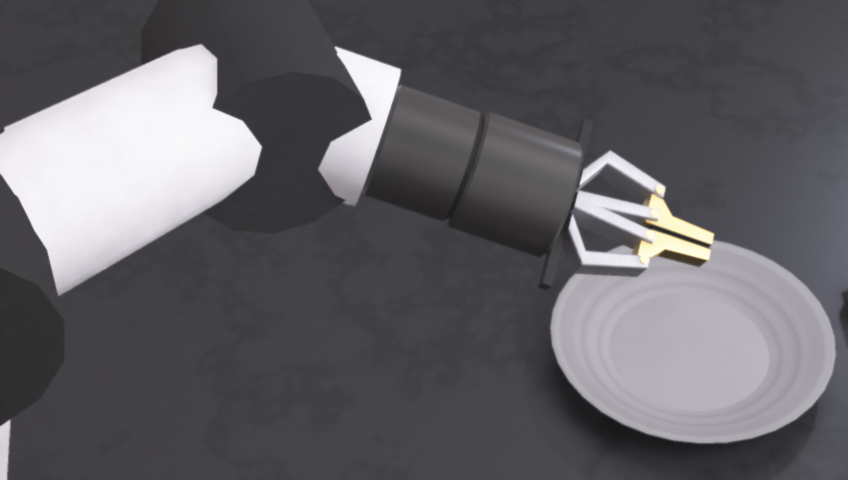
### The plate at (696, 345) or point (314, 78), farther from camera?
A: point (314, 78)
B: the plate at (696, 345)
B

### what is distance of point (667, 330) to the camera
A: 151.3 inches
B: 40.8 inches
C: 63.1 inches
D: 97.7 inches
B

### Give the depth of point (92, 137) relative to the camera.
A: 23.9 inches
B: 16.1 inches
A

### Point (430, 131) and point (89, 362): which one is nearer to the camera?
A: point (430, 131)
B: point (89, 362)
A

### What is the Euclidean distance between the plate at (696, 345) and point (92, 137)?
A: 22.1 inches
B: 12.5 inches
A

